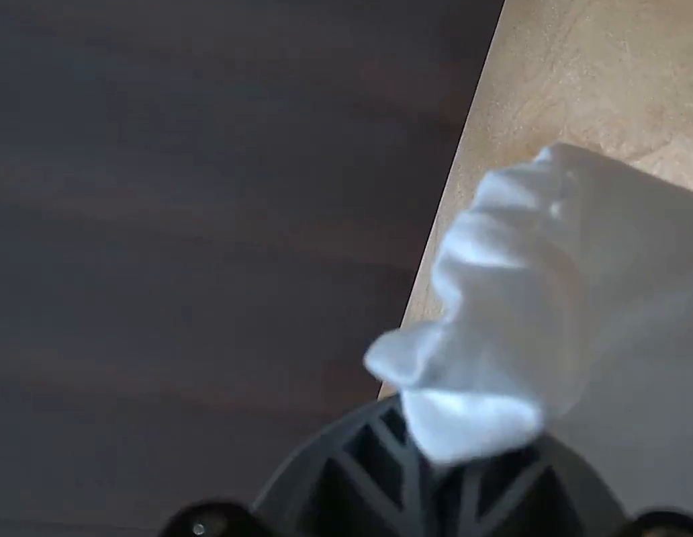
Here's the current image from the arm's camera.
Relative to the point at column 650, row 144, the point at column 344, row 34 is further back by 573 mm.
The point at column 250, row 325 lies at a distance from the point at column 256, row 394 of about 112 mm.
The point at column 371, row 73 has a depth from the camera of 798 mm.
